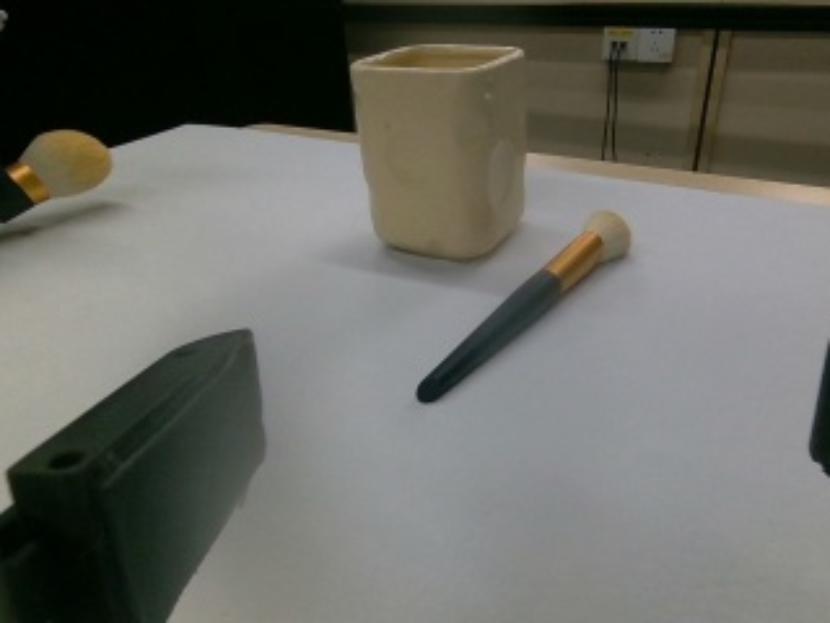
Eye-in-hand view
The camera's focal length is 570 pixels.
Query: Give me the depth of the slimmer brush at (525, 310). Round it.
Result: 27 centimetres
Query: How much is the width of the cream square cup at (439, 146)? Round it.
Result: 10 centimetres
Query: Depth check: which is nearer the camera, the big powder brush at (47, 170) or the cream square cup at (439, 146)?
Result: the cream square cup
